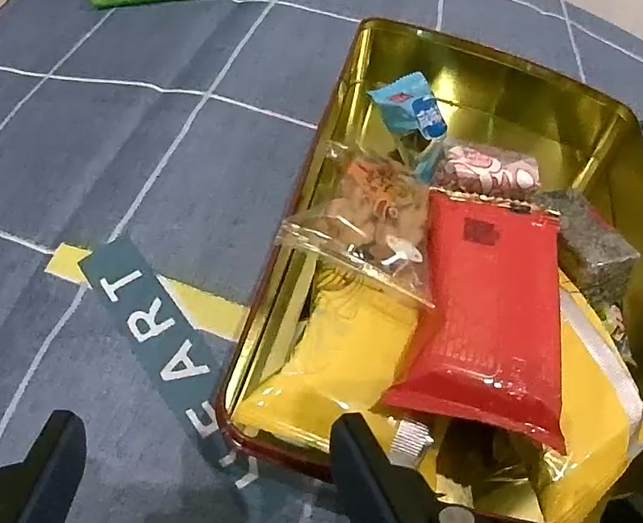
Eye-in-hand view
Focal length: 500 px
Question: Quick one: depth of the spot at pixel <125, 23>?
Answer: Around 320 mm.

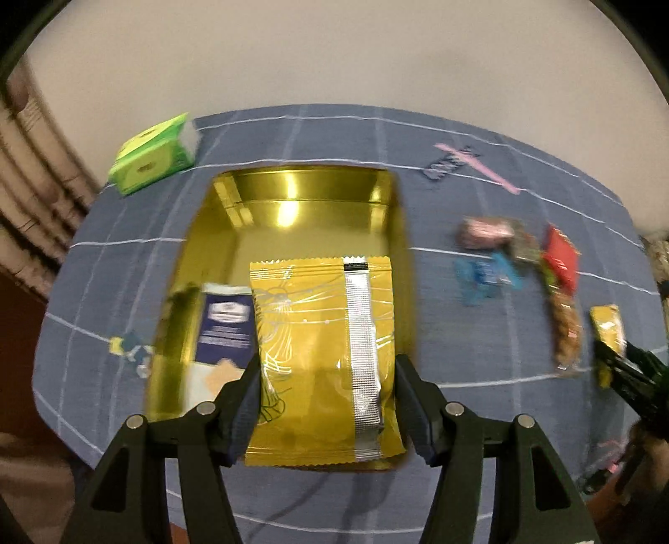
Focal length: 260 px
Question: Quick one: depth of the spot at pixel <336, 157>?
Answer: Around 291 mm.

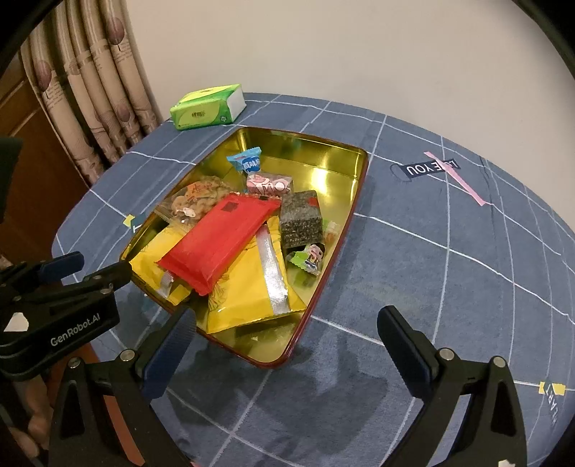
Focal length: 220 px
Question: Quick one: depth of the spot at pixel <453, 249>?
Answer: Around 201 mm.

